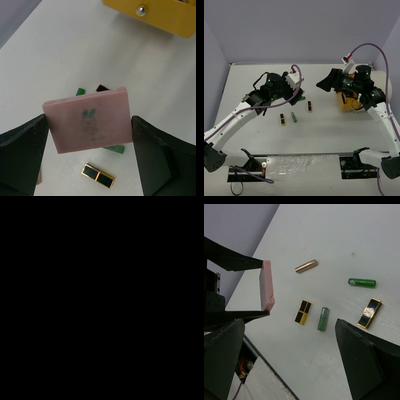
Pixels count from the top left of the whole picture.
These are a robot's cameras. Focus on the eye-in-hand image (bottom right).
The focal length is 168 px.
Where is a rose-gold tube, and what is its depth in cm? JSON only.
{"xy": [306, 266], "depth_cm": 56.5}
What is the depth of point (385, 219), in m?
0.46
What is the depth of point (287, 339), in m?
0.55
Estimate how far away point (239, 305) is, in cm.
77.0
